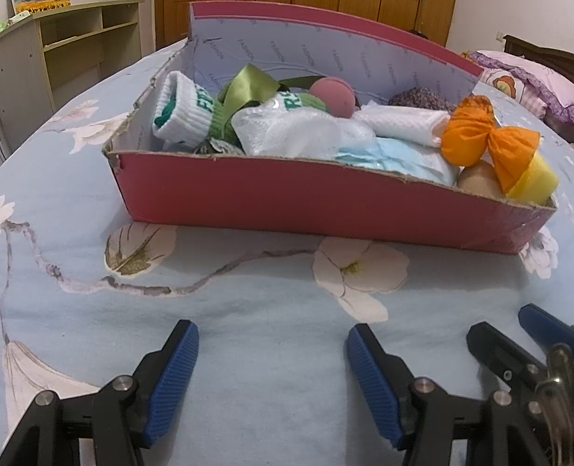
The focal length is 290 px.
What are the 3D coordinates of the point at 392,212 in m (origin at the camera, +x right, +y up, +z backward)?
(0.052, 0.011, -0.135)

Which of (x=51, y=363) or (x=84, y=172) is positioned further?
(x=84, y=172)

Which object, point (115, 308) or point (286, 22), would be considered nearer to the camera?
point (115, 308)

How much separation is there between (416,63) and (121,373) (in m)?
0.310

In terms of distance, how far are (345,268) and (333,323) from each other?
30 mm

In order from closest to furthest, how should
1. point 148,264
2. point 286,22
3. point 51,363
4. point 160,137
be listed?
point 51,363
point 148,264
point 160,137
point 286,22

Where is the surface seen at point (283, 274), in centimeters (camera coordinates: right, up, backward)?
(-0.2, -1.9, -13.1)

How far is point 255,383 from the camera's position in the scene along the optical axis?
9.7 centimetres

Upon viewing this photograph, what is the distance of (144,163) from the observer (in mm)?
109

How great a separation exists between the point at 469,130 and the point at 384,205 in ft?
0.310

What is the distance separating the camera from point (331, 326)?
0.117 metres

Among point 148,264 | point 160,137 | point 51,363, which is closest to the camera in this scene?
point 51,363

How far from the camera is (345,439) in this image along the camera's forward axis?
8.6 centimetres

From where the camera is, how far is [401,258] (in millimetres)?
149

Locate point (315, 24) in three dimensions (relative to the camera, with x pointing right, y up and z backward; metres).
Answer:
(0.027, 0.176, -0.193)

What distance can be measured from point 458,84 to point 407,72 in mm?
58

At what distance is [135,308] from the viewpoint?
0.349 feet

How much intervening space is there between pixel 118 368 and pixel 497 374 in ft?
0.560

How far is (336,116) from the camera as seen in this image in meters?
0.197

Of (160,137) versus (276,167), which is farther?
(160,137)

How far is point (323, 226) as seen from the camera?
0.144 m

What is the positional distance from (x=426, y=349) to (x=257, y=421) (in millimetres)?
83

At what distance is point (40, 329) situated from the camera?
0.086 meters
